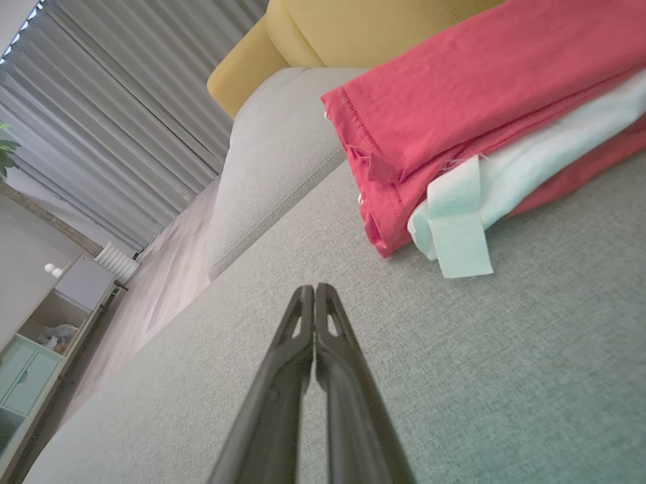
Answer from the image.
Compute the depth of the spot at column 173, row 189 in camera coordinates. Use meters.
3.616 m.
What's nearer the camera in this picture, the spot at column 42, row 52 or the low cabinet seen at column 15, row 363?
The low cabinet seen at column 15, row 363.
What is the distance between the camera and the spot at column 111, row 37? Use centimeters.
295.2 cm.
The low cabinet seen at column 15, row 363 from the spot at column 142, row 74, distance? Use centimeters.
264.0 cm.
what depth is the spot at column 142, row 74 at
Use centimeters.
312.3 cm.
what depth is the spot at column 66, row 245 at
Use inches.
118.0 in.
